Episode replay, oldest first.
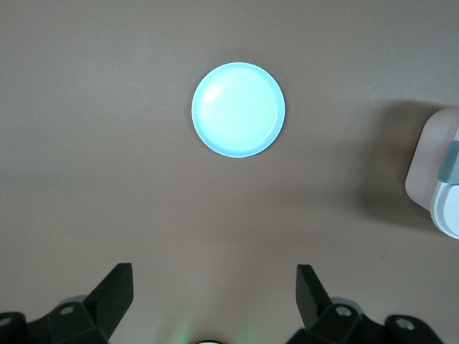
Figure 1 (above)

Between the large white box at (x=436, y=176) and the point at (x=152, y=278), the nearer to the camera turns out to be the large white box at (x=436, y=176).
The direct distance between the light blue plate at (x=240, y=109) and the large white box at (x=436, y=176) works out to 36.7cm.
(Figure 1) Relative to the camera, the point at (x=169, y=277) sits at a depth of 66.6cm.
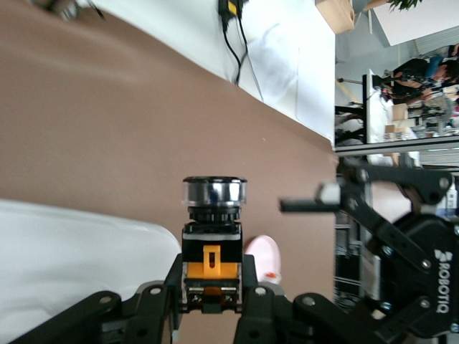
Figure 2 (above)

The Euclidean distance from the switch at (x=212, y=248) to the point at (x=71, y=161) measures 39.4cm.
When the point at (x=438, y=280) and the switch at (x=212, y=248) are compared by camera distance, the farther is the point at (x=438, y=280).
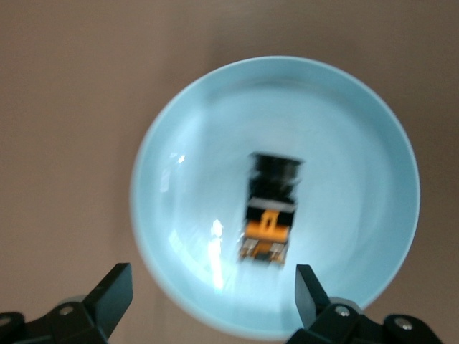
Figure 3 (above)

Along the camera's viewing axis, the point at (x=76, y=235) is 21.1cm out.
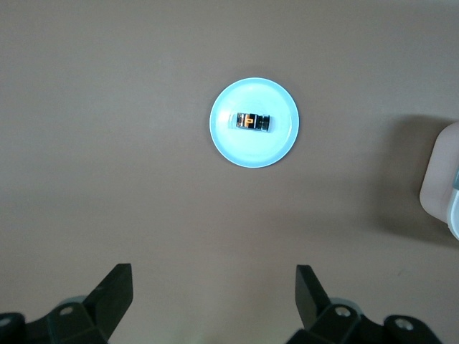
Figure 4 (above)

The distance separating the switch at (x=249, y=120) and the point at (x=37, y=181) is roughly 52.9cm.
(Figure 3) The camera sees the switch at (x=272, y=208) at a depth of 16.8cm.
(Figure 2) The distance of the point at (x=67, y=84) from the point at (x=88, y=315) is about 43.5cm.
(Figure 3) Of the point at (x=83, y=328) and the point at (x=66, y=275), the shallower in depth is the point at (x=83, y=328).
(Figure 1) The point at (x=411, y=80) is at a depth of 53.4cm.
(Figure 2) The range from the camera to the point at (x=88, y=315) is 10.0cm.
